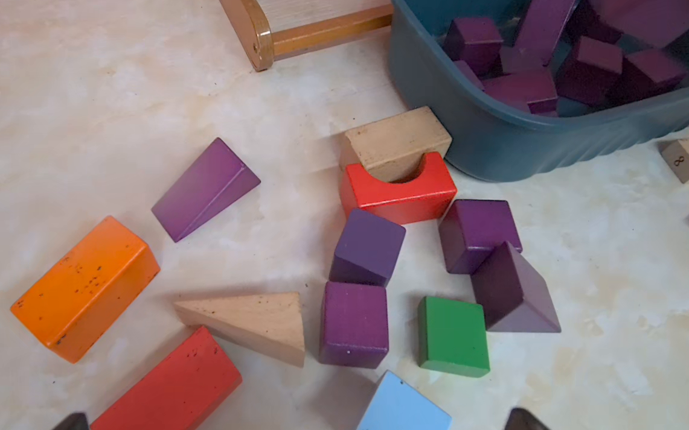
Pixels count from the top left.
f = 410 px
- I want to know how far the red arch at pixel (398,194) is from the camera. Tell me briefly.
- It's about 9.0 inches away.
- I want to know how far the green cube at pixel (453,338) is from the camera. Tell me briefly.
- It's about 8.1 inches away.
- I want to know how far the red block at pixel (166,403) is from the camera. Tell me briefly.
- It's about 6.8 inches away.
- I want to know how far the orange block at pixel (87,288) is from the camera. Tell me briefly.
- It's about 7.0 inches away.
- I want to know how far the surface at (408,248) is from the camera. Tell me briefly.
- It's about 9.7 inches away.
